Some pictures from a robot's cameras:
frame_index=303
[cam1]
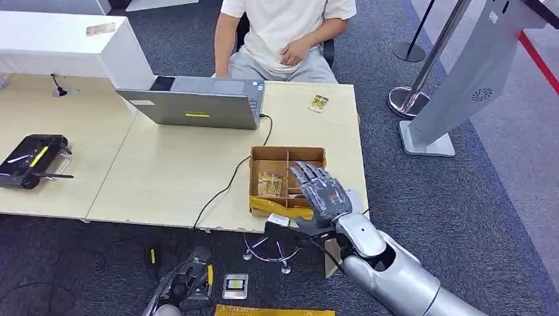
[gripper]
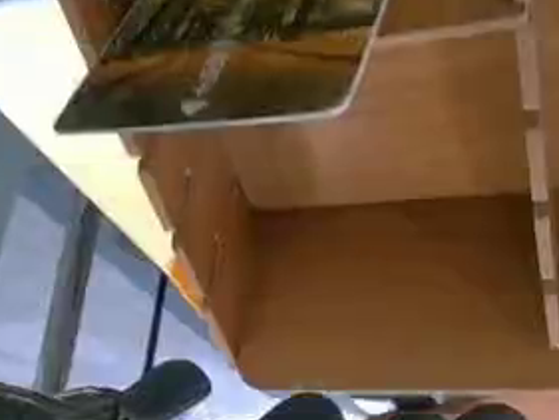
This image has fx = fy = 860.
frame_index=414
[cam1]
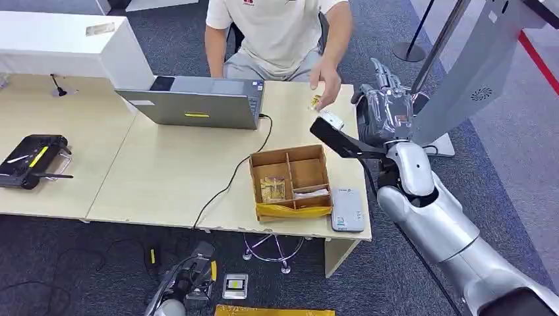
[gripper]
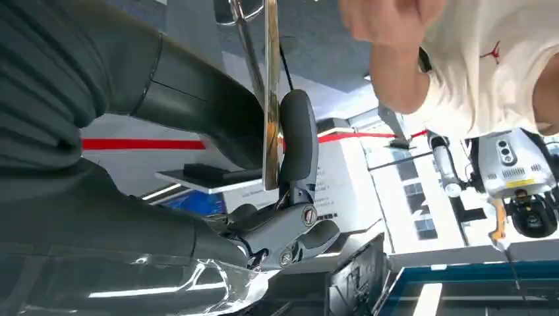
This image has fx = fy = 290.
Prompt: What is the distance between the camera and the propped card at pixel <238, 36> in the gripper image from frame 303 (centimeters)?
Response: 15.1 cm

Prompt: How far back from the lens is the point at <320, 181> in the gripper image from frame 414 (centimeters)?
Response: 568.4 cm

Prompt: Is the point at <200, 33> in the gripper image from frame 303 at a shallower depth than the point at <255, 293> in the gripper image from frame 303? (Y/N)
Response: Y

